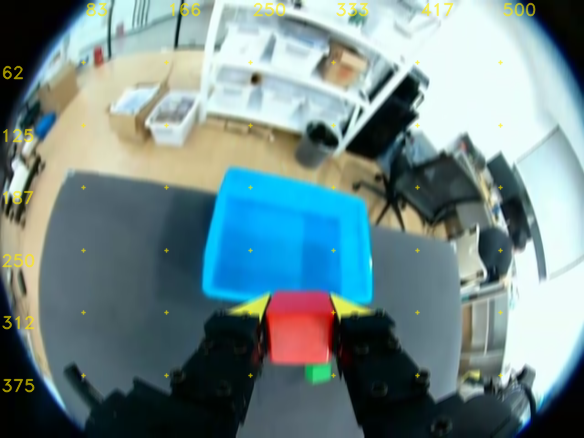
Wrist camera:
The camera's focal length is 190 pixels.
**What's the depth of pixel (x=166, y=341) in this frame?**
Approximately 183 millimeters

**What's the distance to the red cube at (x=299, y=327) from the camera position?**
Approximately 86 millimeters

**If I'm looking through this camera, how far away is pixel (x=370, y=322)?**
Approximately 77 millimeters

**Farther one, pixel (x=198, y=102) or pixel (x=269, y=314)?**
Pixel (x=198, y=102)

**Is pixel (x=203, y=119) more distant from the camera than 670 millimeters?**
Yep

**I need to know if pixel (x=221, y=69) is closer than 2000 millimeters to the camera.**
Yep

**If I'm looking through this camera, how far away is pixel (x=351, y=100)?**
Approximately 1032 millimeters

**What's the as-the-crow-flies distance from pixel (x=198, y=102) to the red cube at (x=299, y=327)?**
Approximately 1477 millimeters

